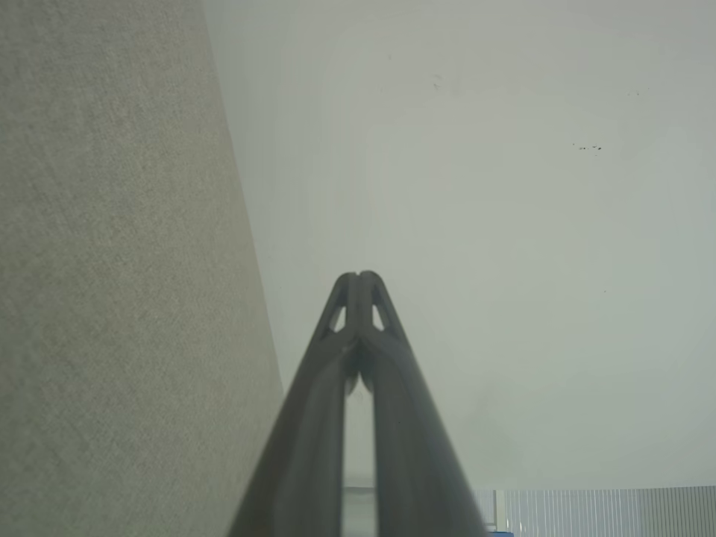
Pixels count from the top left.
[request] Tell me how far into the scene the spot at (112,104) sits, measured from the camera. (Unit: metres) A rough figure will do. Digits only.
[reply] 0.18
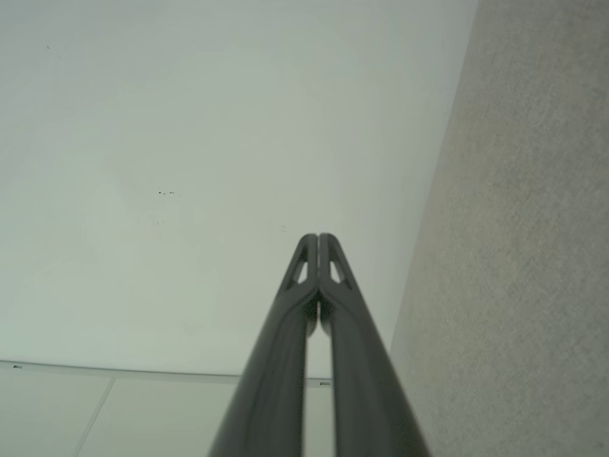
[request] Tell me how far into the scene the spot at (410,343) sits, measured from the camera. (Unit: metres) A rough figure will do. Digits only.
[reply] 0.43
